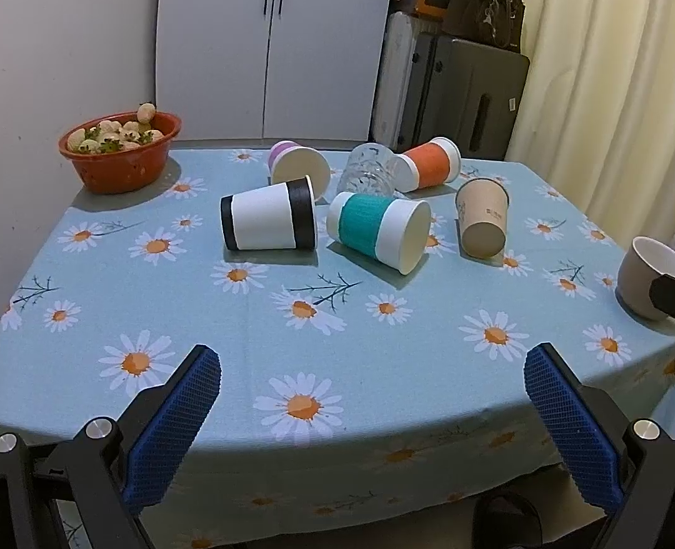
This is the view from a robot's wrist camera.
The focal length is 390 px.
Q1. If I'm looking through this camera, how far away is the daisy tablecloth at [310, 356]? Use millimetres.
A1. around 298 millimetres

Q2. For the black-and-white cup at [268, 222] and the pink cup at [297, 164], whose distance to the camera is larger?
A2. the pink cup

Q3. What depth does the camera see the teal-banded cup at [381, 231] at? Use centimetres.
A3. around 36.0 centimetres

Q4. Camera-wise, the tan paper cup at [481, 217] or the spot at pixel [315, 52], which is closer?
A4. the tan paper cup at [481, 217]

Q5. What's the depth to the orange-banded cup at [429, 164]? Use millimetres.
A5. around 516 millimetres

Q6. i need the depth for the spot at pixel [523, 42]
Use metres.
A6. around 1.166 metres

